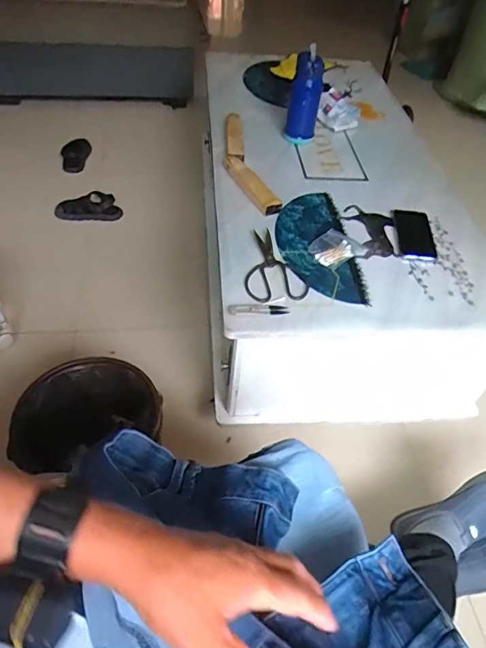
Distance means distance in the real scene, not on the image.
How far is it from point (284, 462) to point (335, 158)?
3.079ft

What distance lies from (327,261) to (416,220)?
0.267 meters

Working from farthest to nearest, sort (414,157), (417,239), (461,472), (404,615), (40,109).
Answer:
(40,109)
(414,157)
(461,472)
(417,239)
(404,615)

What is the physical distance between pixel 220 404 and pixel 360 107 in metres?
0.936

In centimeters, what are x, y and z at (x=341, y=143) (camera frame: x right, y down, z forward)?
(27.0, -49.4, 127.6)

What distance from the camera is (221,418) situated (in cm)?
100.9

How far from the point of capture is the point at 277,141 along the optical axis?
1215mm

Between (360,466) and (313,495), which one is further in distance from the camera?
(360,466)

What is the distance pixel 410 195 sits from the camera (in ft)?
3.662

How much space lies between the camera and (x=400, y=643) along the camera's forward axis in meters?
0.377

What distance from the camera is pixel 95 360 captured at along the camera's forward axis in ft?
2.869

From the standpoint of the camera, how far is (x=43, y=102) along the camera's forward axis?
7.198 ft

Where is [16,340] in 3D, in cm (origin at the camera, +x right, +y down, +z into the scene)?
(-58.3, 4.3, 119.8)

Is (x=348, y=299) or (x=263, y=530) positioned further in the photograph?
(x=348, y=299)

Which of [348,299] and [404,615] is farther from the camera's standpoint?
[348,299]

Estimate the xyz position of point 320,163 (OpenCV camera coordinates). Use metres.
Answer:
(0.200, -0.413, 1.193)

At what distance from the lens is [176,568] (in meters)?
0.313

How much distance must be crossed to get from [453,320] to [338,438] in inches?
14.59

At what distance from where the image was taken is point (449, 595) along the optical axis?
0.704 meters

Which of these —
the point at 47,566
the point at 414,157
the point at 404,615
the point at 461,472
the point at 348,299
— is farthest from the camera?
the point at 414,157

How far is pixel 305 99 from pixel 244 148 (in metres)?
0.191

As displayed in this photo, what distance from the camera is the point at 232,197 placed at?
1.025 m

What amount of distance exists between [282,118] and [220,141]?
9.04 inches
